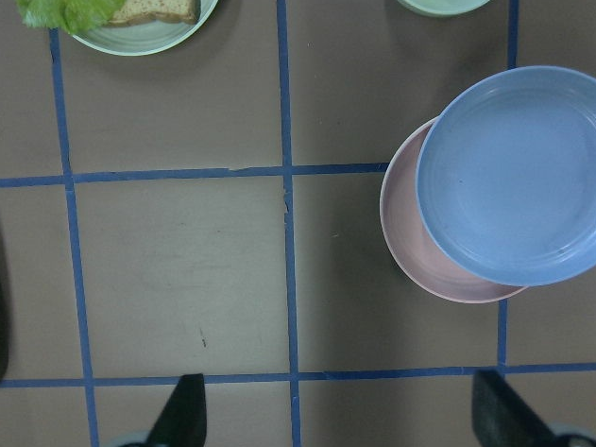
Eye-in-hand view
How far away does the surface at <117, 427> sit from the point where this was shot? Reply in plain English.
Approximately 51.6 cm.

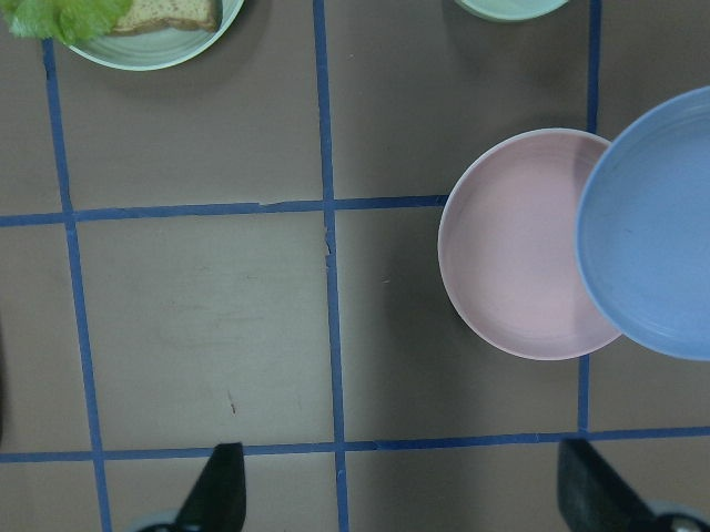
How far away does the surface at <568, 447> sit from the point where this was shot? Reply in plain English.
Approximately 14.1 cm.

